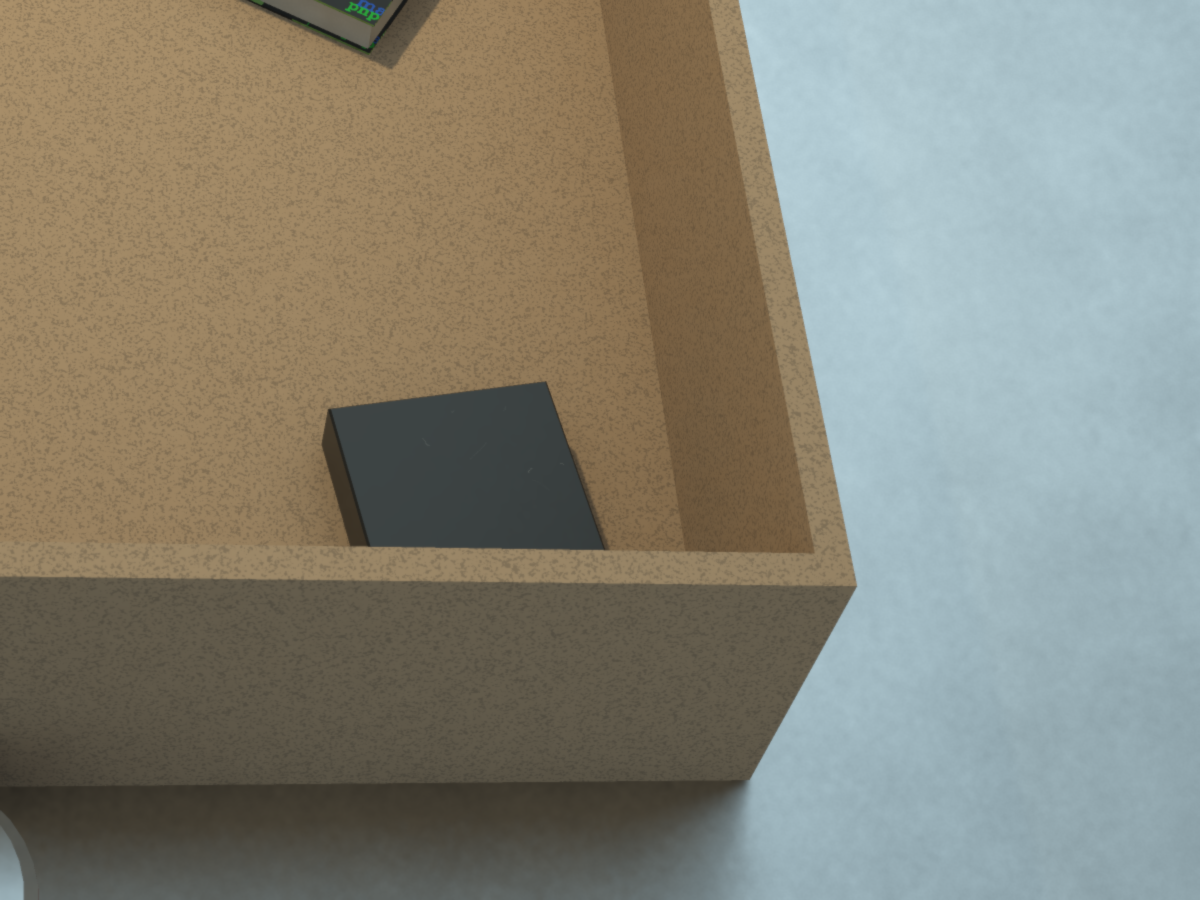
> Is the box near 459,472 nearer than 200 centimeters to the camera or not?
Yes.
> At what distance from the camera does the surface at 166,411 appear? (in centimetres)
77.3 centimeters.
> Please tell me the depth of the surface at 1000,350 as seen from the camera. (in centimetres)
86.9 centimeters.
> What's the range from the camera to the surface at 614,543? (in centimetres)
77.9 centimeters.
